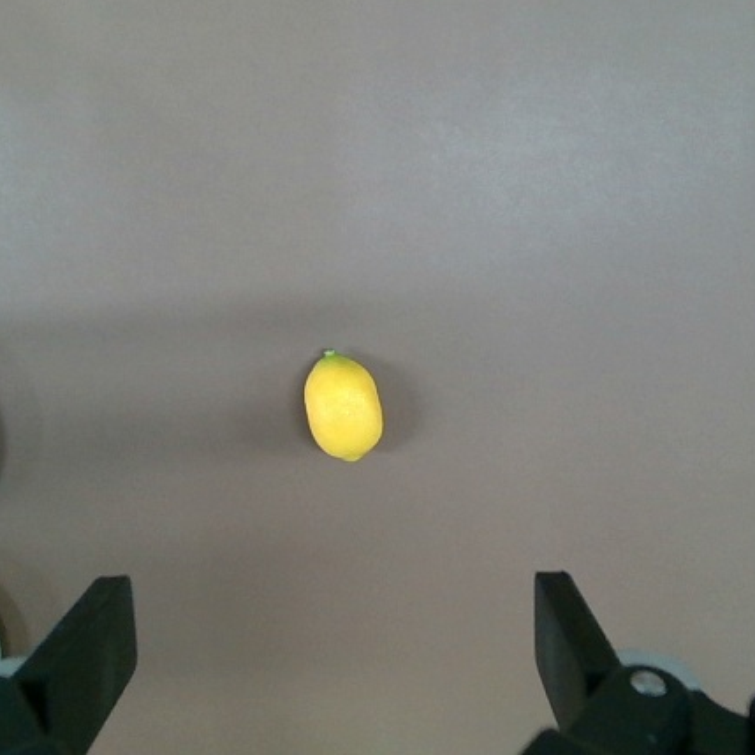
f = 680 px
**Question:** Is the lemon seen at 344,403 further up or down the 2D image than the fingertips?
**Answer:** The lemon seen at 344,403 is further up in the 2D image.

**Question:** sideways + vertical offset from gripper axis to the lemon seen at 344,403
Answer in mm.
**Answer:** Shift 15mm to the left and 37mm down.

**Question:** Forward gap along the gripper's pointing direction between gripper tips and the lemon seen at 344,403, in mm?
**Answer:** About 370mm, forward only.

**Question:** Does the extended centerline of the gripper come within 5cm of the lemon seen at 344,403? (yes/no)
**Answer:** Yes

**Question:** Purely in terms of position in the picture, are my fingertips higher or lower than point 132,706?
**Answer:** In the picture, the fingertips appear higher than point 132,706.

